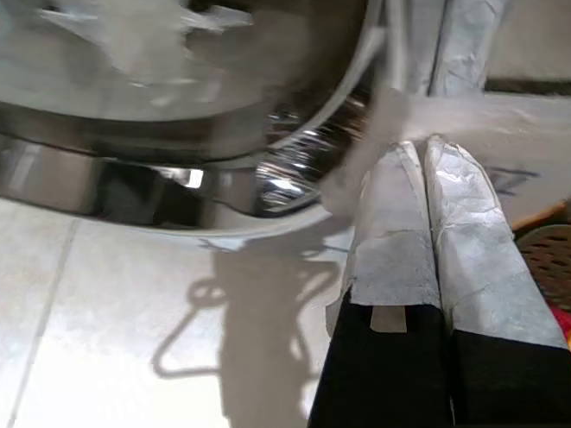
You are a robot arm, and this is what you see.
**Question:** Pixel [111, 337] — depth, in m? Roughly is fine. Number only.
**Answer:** 0.72

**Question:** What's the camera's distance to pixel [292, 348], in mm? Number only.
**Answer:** 733

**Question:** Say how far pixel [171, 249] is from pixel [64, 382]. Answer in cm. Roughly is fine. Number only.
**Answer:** 19

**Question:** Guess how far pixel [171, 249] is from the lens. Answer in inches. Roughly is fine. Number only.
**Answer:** 29

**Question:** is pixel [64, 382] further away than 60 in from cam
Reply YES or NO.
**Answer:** NO

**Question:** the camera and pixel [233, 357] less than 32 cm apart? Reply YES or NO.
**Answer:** NO

